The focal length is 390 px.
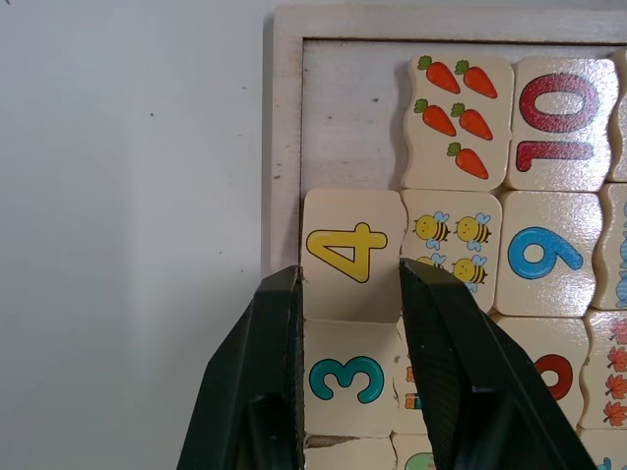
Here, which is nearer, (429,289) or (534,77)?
(429,289)

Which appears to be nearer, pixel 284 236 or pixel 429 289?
pixel 429 289

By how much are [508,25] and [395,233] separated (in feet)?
0.210

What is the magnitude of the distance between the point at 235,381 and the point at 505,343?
0.046 metres

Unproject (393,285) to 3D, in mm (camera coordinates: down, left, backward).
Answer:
(14, -22, -106)

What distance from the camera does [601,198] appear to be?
10.6cm

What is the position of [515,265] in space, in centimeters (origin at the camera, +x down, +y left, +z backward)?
(0.9, -5.7, -10.9)

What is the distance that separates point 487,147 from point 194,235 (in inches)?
3.39

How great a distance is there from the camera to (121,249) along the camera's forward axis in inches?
4.51

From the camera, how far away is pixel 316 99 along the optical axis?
0.353ft

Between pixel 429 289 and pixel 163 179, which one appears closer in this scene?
pixel 429 289

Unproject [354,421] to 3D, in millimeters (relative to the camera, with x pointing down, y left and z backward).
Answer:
(56, -12, -116)

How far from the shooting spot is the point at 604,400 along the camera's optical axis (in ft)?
0.371

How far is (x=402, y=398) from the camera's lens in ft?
0.376

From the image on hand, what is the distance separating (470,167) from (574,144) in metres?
0.029

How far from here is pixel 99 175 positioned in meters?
0.112

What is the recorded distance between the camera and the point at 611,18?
0.337 ft

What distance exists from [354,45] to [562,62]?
0.056 metres

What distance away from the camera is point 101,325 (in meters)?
0.117

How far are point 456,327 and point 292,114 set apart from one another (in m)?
0.070

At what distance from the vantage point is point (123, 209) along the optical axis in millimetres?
113
